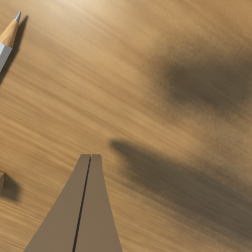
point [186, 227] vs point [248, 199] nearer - point [248, 199]
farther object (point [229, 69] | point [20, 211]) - point [20, 211]
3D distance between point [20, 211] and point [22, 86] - 170 mm
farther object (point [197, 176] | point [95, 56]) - point [197, 176]
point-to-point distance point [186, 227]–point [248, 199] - 70 mm
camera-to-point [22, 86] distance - 120 mm
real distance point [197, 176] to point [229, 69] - 92 mm
